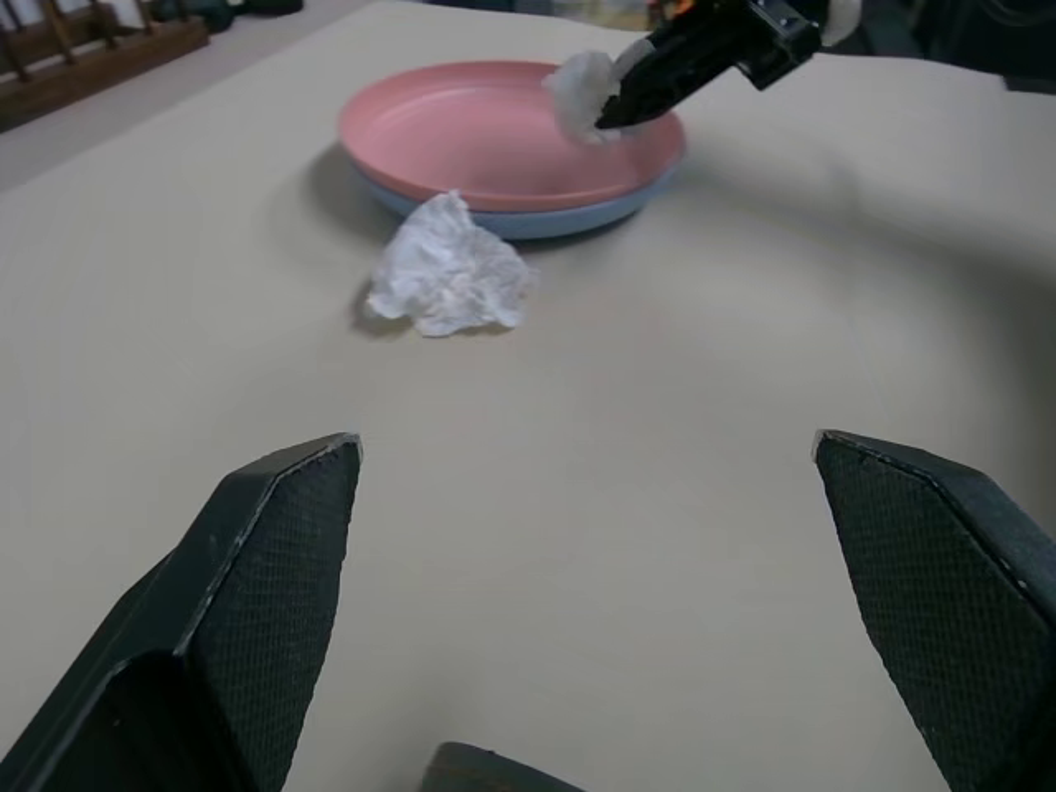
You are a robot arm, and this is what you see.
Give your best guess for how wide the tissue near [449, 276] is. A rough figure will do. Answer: 6 centimetres
